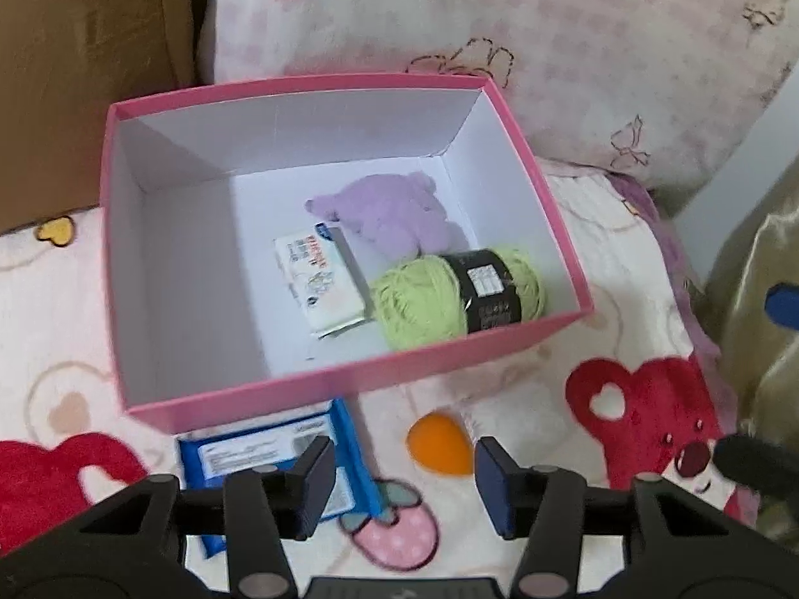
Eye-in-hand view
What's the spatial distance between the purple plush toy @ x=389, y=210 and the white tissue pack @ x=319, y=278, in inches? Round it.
Just about 3 inches.
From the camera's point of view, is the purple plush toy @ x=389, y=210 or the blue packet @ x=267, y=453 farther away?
That's the purple plush toy.
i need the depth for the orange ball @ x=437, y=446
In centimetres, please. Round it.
The orange ball @ x=437, y=446 sits about 34 centimetres away.
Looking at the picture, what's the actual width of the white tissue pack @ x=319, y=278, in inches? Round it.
Around 2 inches, I'd say.
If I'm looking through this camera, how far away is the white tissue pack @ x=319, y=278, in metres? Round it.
It's roughly 0.35 metres from the lens.
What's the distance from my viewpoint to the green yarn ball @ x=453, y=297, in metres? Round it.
The green yarn ball @ x=453, y=297 sits about 0.31 metres away.
